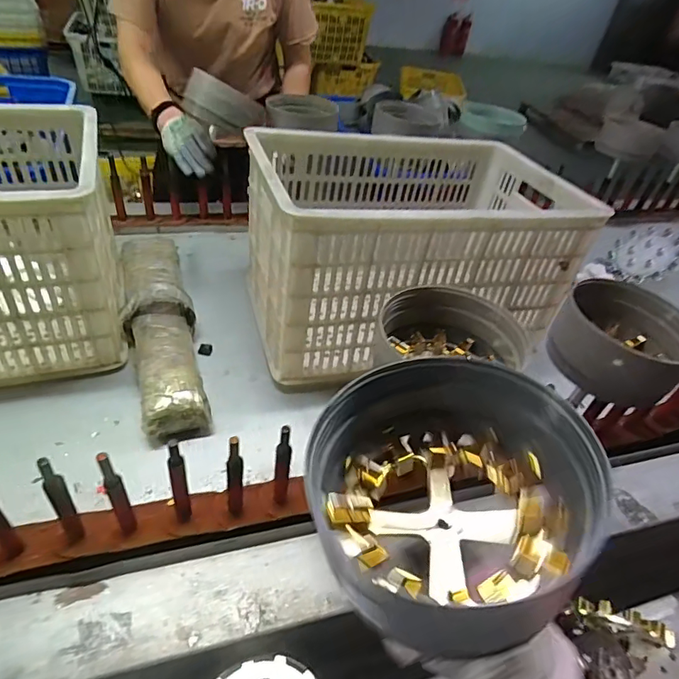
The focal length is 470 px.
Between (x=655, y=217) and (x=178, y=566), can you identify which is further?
(x=655, y=217)

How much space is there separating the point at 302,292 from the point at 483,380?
0.343 meters

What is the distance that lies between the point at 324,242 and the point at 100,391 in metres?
0.377

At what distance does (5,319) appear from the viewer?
0.587 meters

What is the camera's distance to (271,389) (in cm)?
67.6

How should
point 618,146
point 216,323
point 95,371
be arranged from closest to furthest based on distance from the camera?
1. point 95,371
2. point 216,323
3. point 618,146

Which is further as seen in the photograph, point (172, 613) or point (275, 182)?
point (275, 182)

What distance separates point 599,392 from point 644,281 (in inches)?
32.06

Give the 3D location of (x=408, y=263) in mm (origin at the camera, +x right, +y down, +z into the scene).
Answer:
(91, -99, 618)

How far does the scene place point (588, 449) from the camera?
229 millimetres

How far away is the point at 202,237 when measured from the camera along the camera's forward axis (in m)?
1.000

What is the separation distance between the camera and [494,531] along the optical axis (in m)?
0.258

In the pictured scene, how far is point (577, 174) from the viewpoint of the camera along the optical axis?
1.497 meters

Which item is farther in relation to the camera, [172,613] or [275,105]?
[275,105]

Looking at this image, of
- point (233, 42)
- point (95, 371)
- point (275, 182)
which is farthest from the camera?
point (233, 42)

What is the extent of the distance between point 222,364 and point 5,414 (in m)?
0.281

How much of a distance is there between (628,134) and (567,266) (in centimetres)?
84.4

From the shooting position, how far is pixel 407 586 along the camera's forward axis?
0.230m

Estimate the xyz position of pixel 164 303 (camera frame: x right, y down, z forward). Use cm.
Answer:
(-26.2, -5.4, 70.6)

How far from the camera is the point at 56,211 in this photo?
51.3 centimetres

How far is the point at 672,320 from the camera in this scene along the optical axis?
1.718ft

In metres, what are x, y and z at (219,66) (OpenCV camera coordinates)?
(-0.298, -0.676, 1.168)

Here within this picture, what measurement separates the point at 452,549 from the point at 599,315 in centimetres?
45.6
